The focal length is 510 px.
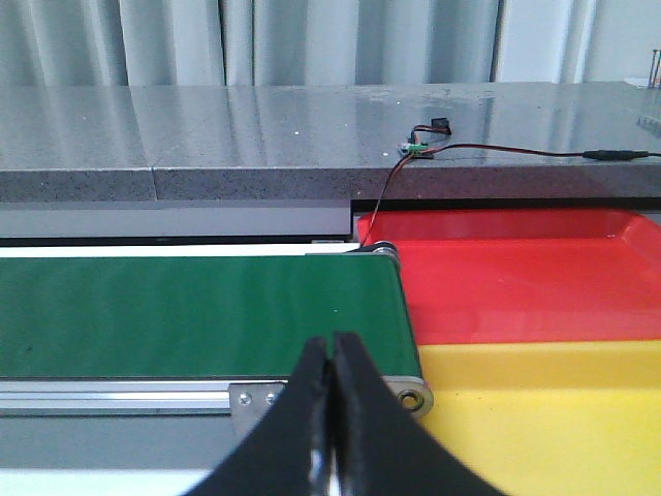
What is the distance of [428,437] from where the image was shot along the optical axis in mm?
74

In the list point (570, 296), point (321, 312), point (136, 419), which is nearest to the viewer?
point (136, 419)

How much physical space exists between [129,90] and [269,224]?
64.4 centimetres

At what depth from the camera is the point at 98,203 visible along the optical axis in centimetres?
58.8

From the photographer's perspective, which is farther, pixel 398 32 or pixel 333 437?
pixel 398 32

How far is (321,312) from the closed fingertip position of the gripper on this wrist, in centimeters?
23.2

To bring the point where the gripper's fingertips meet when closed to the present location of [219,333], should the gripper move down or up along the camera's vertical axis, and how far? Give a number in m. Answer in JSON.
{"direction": "down", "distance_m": 0.031}

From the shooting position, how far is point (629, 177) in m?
0.553

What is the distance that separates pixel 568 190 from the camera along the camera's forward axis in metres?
0.561

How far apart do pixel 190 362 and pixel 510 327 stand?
27.8cm

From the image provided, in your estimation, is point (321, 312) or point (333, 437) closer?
point (333, 437)

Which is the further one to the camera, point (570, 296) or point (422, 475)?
point (570, 296)

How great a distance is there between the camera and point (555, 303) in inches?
18.74

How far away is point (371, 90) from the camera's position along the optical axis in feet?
3.384

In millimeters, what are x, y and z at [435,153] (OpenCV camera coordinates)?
(126, -96, 595)

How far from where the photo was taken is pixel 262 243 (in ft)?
2.029

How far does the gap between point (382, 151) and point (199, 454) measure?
0.408 metres

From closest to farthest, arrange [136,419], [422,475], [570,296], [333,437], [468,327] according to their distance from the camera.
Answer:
[422,475]
[333,437]
[136,419]
[468,327]
[570,296]

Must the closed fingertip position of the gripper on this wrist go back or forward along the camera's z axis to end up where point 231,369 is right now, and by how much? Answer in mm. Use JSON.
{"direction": "forward", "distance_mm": 182}

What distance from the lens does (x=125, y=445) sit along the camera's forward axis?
322 mm

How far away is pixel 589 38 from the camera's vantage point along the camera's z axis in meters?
1.049

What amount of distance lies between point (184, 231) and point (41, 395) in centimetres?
33.1

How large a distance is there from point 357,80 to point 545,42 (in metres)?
0.393

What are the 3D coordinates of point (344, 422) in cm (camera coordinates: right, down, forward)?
(0.3, 3.1, 8.5)

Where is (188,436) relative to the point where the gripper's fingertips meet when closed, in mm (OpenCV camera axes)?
(-88, 91, 197)

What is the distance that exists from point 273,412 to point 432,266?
48.0 centimetres

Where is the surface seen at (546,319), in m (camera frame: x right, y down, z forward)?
(0.194, 0.074, 0.452)
